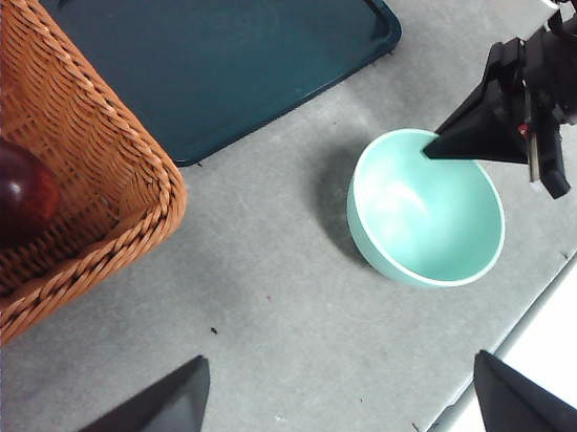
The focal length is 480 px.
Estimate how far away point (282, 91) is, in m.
0.387
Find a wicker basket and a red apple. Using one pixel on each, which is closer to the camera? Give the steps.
Wicker basket: at (122, 188), depth ≈ 29.6 cm
Red apple: at (28, 189), depth ≈ 24.9 cm
Compare the depths: 24.9 < 29.6
Closer to the camera: red apple
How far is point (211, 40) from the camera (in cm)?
37.9
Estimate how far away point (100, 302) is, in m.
0.298
